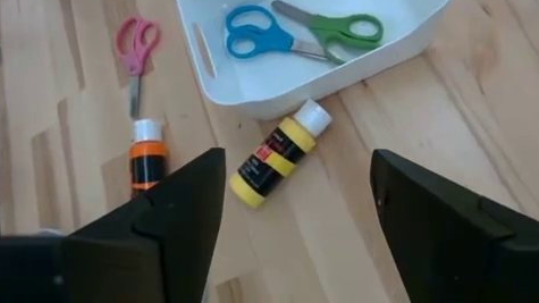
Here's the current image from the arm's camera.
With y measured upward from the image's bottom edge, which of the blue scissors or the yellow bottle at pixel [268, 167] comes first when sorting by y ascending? the yellow bottle
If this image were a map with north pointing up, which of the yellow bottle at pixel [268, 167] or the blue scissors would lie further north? the blue scissors
